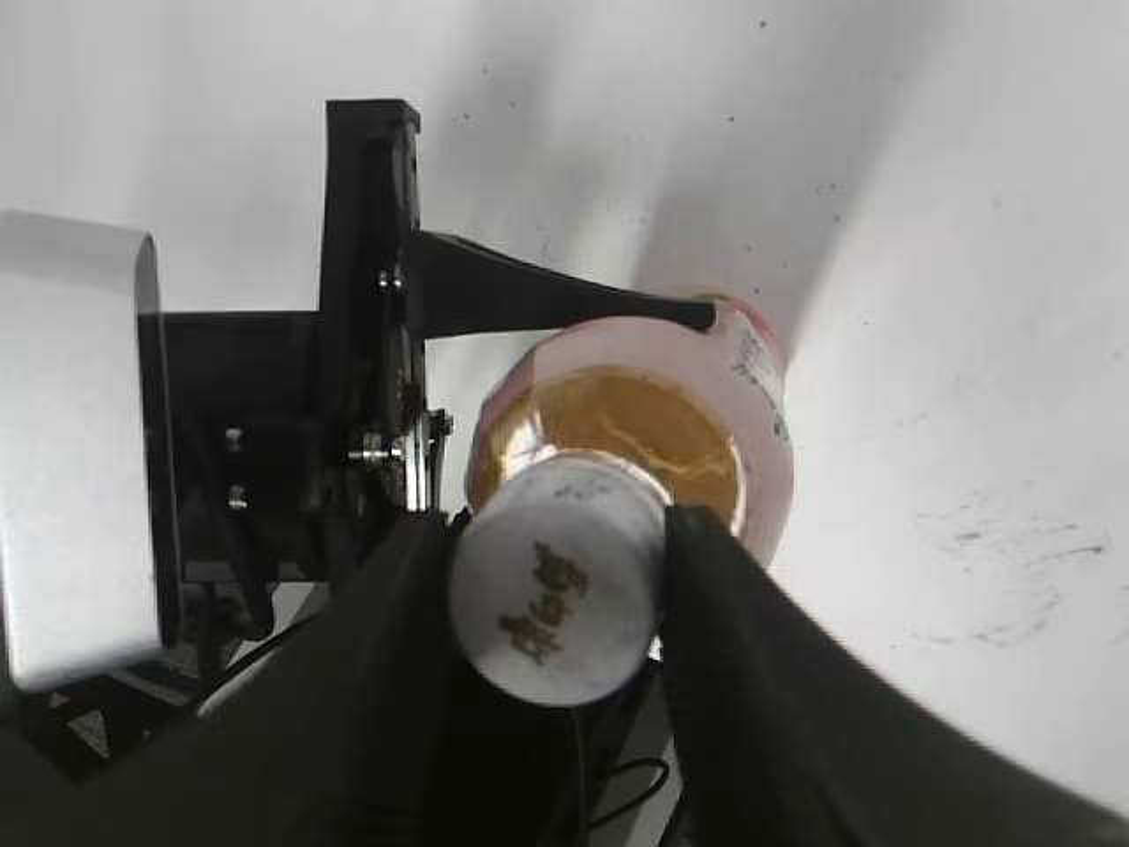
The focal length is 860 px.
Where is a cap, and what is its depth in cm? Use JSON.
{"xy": [554, 572], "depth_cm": 10.9}
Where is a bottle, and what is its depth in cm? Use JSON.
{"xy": [625, 419], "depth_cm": 14.9}
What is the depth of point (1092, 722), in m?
0.319
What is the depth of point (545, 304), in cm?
19.9
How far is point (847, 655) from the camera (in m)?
0.082
